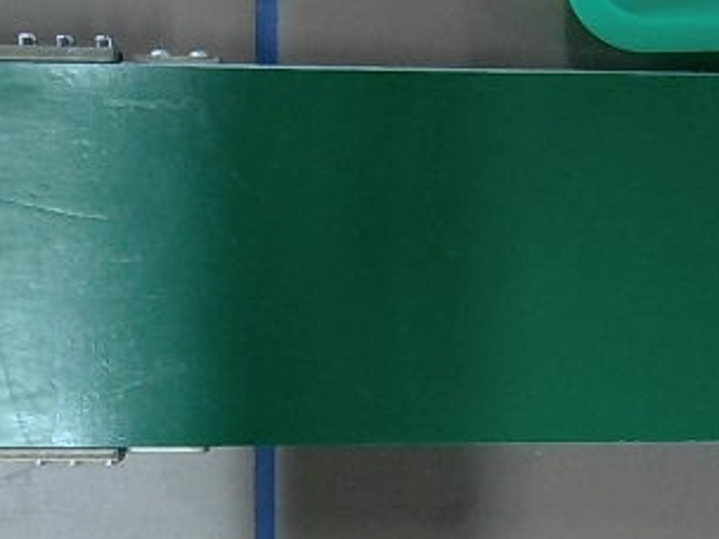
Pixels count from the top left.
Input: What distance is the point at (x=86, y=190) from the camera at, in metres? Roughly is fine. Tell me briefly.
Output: In this image, the depth of the point at (x=86, y=190) is roughly 0.41 metres.
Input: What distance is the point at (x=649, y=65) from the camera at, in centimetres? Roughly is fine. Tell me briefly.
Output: From the viewpoint of this photo, the point at (x=649, y=65) is 51 centimetres away.
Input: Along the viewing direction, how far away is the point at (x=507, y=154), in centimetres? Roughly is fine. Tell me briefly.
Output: The point at (x=507, y=154) is at a depth of 43 centimetres.
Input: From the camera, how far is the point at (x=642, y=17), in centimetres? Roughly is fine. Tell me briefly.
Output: Seen from the camera, the point at (x=642, y=17) lies at a depth of 48 centimetres.
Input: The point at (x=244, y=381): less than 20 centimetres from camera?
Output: No.
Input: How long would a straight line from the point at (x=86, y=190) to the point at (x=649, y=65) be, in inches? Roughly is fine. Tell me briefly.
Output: The real-world distance between the point at (x=86, y=190) and the point at (x=649, y=65) is approximately 10 inches.
